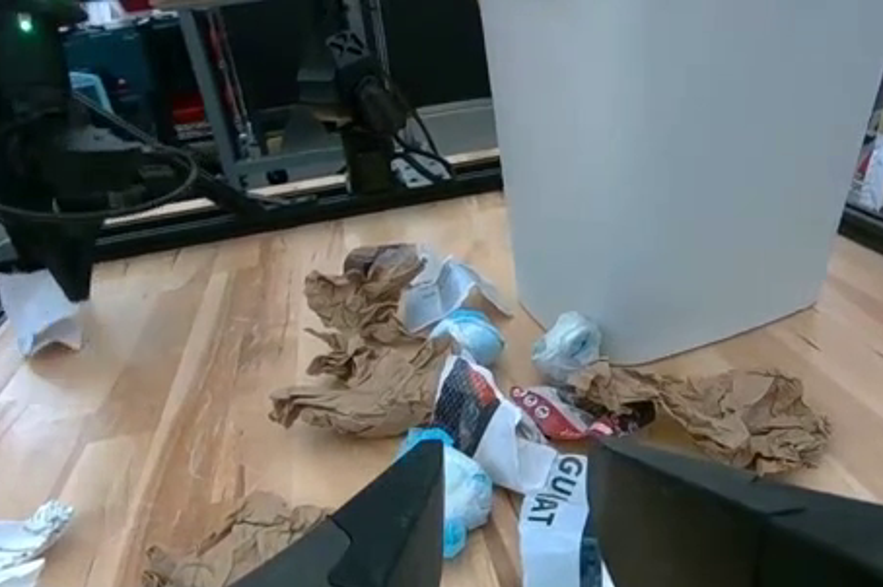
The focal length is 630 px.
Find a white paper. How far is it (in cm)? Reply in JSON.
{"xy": [39, 311], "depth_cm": 50.9}
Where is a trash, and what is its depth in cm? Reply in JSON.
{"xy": [265, 525], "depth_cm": 31.4}
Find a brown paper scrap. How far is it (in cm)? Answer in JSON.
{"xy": [740, 409], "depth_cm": 31.5}
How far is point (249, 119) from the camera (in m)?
2.790
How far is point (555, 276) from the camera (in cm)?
41.0
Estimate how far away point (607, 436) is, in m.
0.313
